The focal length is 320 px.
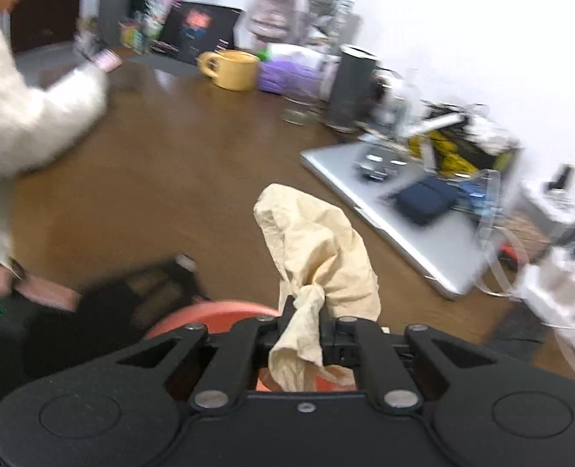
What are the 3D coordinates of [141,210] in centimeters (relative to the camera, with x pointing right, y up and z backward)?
(-18.1, 2.8, -36.7)

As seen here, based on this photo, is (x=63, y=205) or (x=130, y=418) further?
(x=63, y=205)

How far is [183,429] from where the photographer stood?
47mm

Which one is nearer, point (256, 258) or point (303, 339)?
point (303, 339)

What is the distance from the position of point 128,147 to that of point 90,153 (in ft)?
0.210

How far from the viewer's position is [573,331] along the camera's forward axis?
0.337 metres

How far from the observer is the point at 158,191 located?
0.396 metres

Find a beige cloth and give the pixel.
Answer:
(319, 250)

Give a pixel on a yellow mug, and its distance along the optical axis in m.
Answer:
(231, 68), 0.657 m

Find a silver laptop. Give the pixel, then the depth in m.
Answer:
(395, 216), 0.446 m

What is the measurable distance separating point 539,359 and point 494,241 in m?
0.217

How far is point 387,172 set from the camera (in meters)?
0.504

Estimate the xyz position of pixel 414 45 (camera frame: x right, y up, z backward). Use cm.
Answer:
(28.0, 42.8, -59.3)

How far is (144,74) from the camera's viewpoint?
694mm

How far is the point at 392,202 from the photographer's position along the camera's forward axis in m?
0.466

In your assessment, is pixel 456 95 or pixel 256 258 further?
pixel 456 95

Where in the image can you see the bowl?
(210, 315)

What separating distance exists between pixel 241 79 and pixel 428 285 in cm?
59.7

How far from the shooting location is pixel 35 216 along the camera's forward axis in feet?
1.047

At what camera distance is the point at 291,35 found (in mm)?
789

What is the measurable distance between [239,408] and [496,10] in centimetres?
72.5
